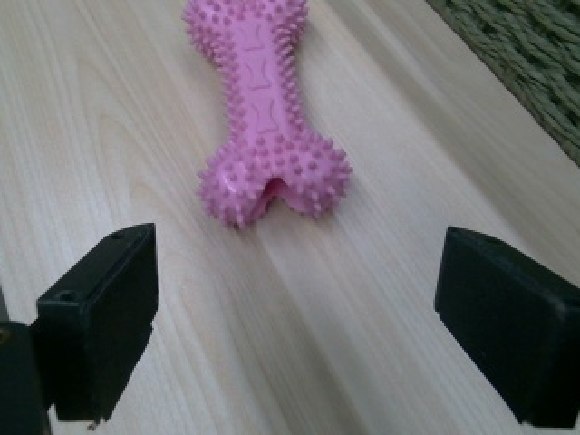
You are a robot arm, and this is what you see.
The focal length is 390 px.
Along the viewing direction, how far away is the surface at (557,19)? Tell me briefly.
Measured from the camera, the surface at (557,19) is 16 cm away.
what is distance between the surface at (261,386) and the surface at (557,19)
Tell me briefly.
As the crow flies, the surface at (261,386) to the surface at (557,19) is 18 cm.
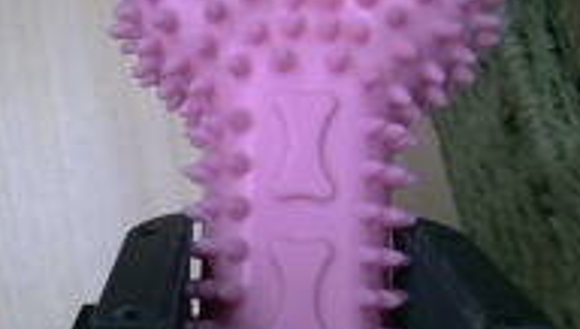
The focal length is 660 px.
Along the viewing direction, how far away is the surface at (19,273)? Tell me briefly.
Measured from the camera, the surface at (19,273) is 23 cm away.
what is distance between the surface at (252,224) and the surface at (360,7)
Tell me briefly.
As the crow flies, the surface at (252,224) to the surface at (360,7) is 3 cm.
